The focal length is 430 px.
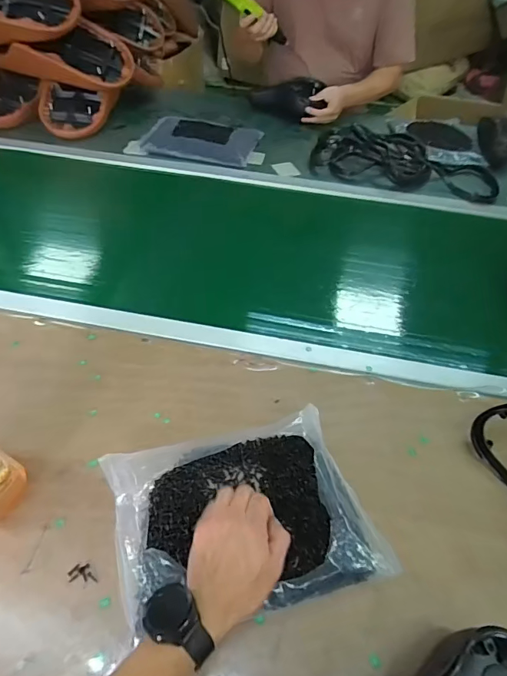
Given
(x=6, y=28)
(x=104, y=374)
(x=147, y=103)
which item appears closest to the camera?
(x=104, y=374)

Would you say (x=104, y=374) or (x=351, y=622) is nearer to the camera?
(x=351, y=622)

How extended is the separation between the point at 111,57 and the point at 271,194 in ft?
1.884

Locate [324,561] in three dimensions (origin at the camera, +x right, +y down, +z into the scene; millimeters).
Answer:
(79, 249, 477)

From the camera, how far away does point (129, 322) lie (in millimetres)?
733

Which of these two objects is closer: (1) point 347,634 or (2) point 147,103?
(1) point 347,634

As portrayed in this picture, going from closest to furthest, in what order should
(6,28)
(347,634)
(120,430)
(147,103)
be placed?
(347,634)
(120,430)
(6,28)
(147,103)

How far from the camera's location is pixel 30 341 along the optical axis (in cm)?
68.4

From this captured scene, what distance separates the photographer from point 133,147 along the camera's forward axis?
114.4cm

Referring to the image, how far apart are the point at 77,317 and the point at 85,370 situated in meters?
0.115

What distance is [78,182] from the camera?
1.457 metres

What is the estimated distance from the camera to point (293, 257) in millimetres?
1197

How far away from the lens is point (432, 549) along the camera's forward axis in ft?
1.707

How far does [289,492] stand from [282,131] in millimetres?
1170

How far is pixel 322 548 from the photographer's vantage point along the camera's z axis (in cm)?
48.7

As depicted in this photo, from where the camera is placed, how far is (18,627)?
443mm

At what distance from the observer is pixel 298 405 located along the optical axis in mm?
631

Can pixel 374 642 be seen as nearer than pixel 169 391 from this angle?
Yes

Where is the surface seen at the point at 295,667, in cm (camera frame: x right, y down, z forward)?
(4.2, 32.9, 42.8)

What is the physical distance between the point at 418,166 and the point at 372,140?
5.28 inches

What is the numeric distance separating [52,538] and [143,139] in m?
1.020

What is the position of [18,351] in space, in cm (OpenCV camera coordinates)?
(-36.8, 2.1, 67.0)

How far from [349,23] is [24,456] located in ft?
4.808
